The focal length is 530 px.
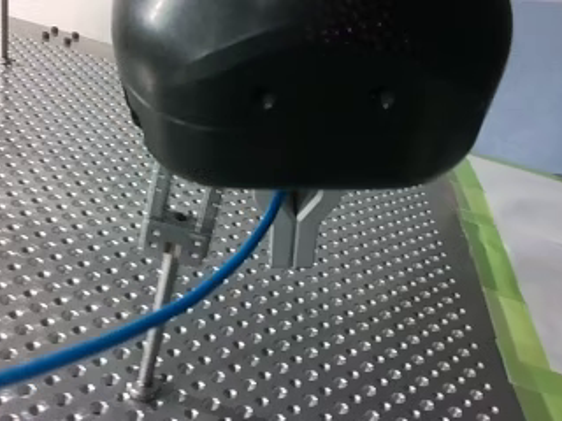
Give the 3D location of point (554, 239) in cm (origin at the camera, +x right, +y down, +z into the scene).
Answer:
(31.3, 3.4, 63.2)

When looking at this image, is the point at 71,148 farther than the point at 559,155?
No

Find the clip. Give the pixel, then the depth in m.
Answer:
(178, 235), 0.235 m

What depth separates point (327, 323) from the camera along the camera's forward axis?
395 millimetres

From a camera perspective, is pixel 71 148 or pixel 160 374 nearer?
pixel 160 374

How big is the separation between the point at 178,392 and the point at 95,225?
0.17 meters

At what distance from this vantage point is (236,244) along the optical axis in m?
0.44

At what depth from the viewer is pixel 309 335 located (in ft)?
1.26

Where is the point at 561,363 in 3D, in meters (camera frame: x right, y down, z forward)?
(0.222, 0.122, 0.434)

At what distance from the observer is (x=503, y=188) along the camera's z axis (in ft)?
2.36

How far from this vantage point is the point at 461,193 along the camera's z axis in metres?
0.66

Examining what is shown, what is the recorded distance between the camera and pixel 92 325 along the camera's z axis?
0.33 m

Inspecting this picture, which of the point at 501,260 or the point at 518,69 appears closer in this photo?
the point at 501,260

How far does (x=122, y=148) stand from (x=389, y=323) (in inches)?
12.01

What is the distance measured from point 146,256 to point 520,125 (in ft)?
2.35

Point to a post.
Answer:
[155, 337]

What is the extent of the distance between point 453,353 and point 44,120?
0.44 metres

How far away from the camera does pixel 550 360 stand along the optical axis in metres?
0.43

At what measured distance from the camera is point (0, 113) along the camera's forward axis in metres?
0.52
